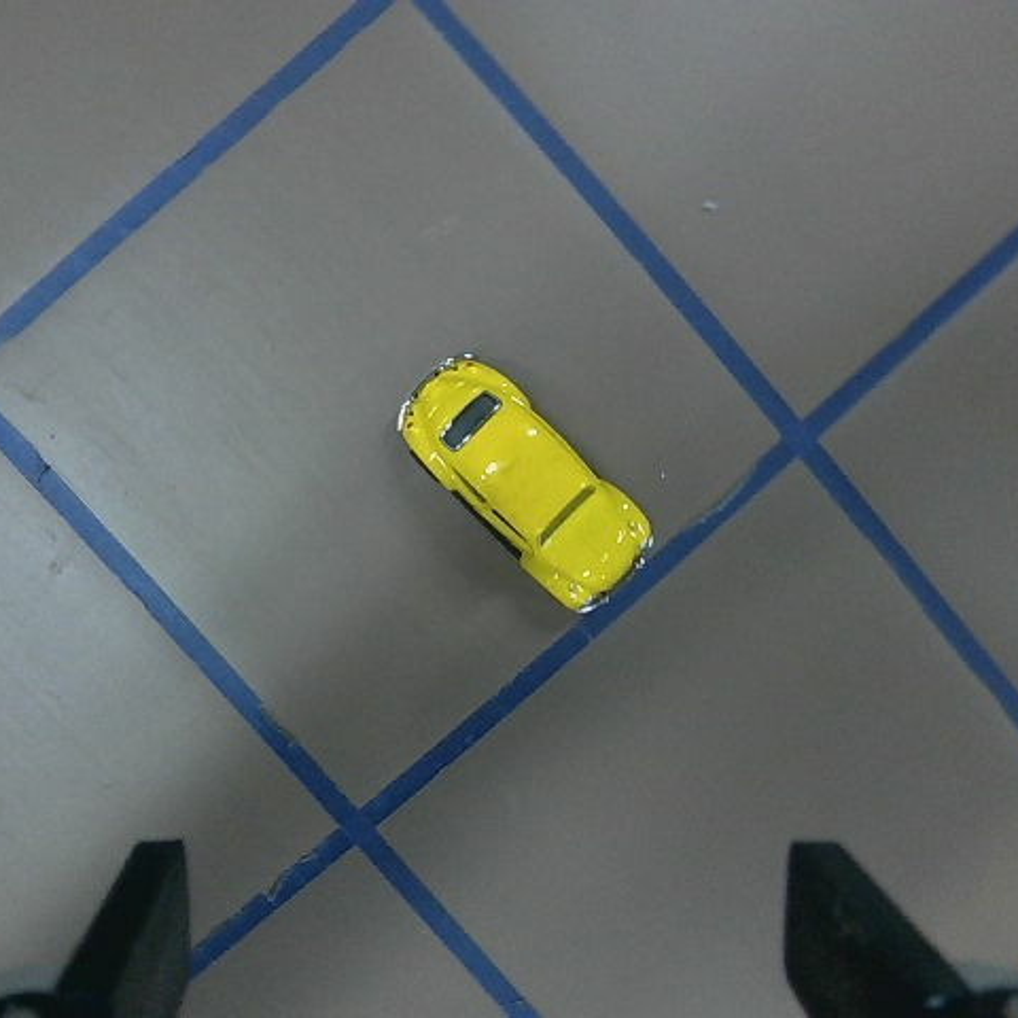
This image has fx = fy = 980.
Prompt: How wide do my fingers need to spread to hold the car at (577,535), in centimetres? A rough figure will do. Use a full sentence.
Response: The breadth of the car at (577,535) is about 4 centimetres.

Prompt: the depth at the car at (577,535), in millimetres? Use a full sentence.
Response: The car at (577,535) lies at roughly 367 millimetres from the camera.

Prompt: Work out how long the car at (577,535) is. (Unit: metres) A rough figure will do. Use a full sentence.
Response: Tip to tip, the car at (577,535) measures about 0.11 metres.

